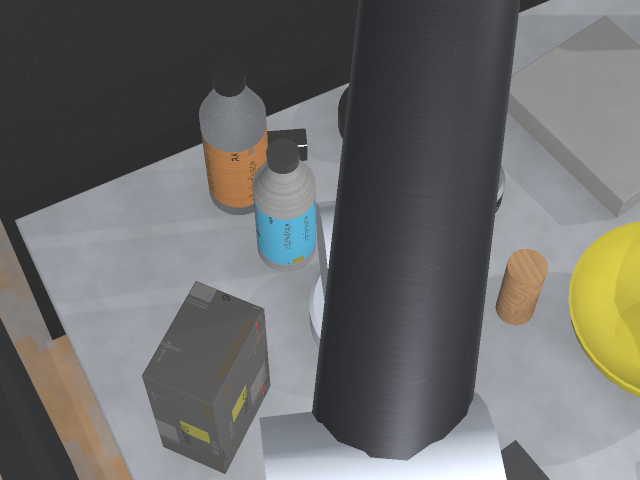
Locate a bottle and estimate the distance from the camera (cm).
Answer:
(232, 139), 115.2 cm

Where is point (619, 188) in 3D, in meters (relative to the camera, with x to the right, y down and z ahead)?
(0.304, -0.052, 1.246)

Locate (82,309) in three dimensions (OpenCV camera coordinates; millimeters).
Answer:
(-234, 69, 1213)

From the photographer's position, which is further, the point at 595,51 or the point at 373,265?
the point at 595,51

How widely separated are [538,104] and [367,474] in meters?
0.773

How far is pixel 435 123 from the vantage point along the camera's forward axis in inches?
23.61

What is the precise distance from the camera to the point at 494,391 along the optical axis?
1170 millimetres

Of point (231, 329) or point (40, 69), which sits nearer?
point (231, 329)

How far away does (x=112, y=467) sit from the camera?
1821mm

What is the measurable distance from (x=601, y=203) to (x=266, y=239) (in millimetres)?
356

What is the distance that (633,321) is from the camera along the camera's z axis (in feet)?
3.948

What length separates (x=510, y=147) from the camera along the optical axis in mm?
1312

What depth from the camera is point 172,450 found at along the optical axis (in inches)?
44.76

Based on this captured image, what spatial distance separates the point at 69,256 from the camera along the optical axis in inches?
48.94

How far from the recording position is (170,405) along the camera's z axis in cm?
103.2

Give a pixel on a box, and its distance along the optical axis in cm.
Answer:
[587, 110], 129.6 cm

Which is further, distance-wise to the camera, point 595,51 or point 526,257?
point 595,51

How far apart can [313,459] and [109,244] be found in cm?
68.7

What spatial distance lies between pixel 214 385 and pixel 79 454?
0.902 meters
